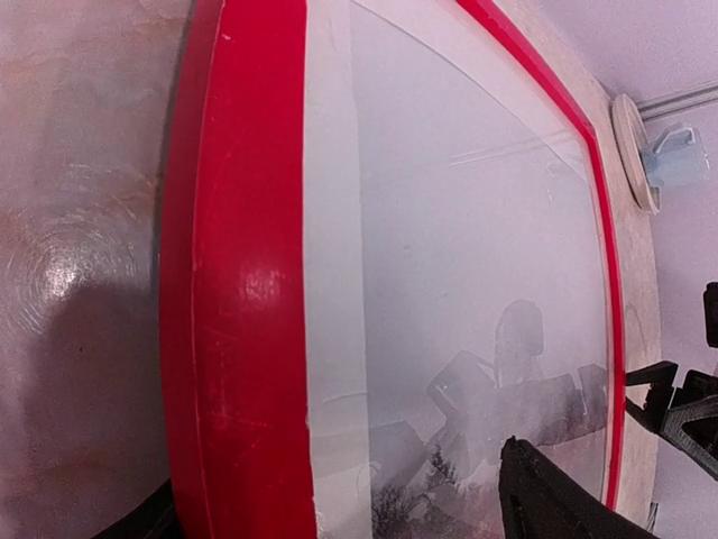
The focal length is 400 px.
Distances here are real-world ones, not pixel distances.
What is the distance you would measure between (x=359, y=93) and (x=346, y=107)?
0.034 ft

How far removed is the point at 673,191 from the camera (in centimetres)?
53.3

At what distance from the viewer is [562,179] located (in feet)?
0.832

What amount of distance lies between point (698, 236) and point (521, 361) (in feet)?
1.939

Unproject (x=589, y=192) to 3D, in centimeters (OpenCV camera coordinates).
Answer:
(19.2, -6.5, 29.0)

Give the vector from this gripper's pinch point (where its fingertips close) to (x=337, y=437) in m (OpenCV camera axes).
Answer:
(-0.008, 0.000, 0.020)

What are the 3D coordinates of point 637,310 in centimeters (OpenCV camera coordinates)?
(32.8, 4.7, 38.8)

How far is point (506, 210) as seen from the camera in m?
0.193

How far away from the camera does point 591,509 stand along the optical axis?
0.186 ft

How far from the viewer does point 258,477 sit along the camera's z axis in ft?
0.229

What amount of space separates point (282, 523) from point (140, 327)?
0.059 meters

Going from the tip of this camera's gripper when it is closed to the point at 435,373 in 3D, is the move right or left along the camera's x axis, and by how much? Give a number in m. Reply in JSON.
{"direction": "right", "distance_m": 0.027}

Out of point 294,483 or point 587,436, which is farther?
point 587,436

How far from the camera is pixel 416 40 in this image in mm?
168

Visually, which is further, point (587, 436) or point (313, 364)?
point (587, 436)

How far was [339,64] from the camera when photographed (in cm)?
13.4

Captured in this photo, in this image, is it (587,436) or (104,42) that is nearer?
(104,42)

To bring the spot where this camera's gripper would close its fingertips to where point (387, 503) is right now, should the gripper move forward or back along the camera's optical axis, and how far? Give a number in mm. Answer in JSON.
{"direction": "forward", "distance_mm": 28}

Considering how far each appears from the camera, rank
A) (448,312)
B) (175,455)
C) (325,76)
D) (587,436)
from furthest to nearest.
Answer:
1. (587,436)
2. (448,312)
3. (325,76)
4. (175,455)

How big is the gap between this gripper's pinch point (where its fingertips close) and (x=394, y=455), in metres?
0.037

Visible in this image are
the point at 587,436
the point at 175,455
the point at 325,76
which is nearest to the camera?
the point at 175,455

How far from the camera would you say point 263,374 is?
0.246 feet

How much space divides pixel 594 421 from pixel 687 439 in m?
0.078

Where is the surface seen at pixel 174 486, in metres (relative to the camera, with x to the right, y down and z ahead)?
(-0.038, 0.044, 0.066)

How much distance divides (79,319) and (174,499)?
0.161 feet

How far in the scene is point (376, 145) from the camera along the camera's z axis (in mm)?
140

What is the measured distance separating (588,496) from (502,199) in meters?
0.156
